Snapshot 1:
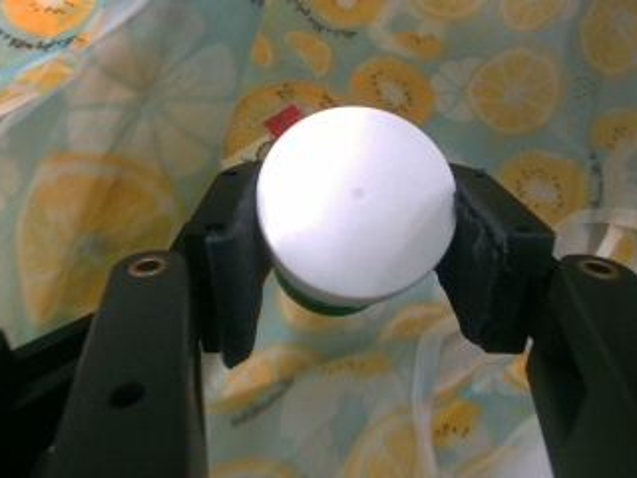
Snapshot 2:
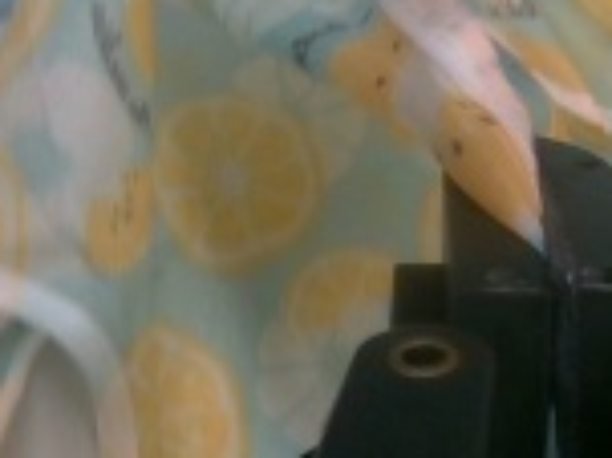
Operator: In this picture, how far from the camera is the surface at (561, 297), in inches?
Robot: Looks like 3.2 in.
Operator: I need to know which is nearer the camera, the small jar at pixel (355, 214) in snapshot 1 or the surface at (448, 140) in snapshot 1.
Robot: The small jar at pixel (355, 214) in snapshot 1 is closer to the camera.
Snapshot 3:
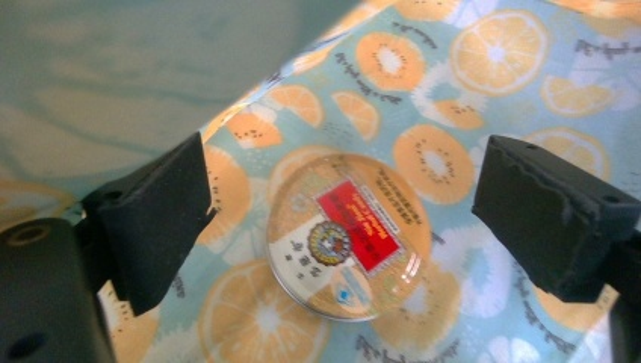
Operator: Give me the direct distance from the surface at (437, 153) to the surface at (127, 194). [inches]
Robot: Approximately 6.3 in.
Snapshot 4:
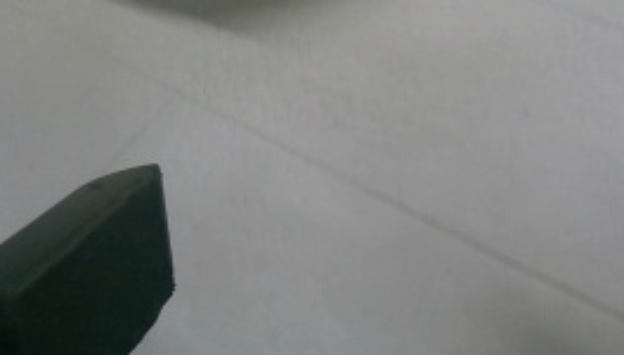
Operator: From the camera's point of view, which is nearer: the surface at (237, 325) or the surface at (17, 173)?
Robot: The surface at (237, 325) is in front.
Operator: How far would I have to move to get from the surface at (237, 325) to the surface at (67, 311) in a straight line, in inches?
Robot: Close to 2.9 in.
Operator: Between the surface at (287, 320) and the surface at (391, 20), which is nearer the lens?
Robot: It's the surface at (287, 320).
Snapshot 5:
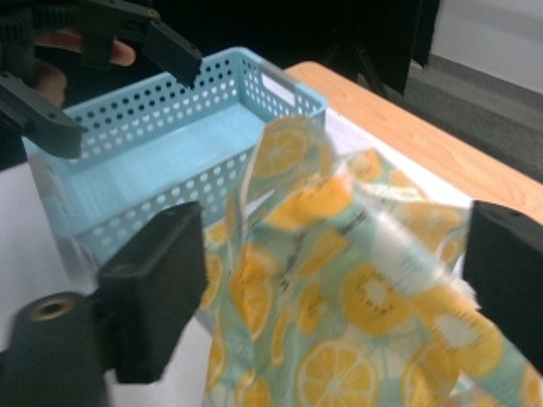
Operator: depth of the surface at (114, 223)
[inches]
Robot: Somewhere near 13.3 in.
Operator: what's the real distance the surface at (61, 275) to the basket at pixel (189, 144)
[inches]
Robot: I get 8.8 in.
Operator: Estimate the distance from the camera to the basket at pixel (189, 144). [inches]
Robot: About 20.4 in.
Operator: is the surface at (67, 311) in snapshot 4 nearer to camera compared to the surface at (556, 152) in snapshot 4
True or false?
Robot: true
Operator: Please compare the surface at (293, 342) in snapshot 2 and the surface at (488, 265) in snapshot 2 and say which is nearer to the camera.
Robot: The surface at (488, 265) in snapshot 2, it seems.
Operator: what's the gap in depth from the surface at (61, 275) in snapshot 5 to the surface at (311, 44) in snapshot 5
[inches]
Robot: The surface at (311, 44) in snapshot 5 is farther by 40.5 in.
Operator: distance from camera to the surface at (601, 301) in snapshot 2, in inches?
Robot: The depth is 3.0 in.
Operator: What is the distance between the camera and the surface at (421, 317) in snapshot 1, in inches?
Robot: 7.8 in or so.
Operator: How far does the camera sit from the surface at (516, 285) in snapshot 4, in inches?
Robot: Its depth is about 5.0 in.
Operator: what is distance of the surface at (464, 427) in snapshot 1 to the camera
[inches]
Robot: Its depth is about 7.2 in.
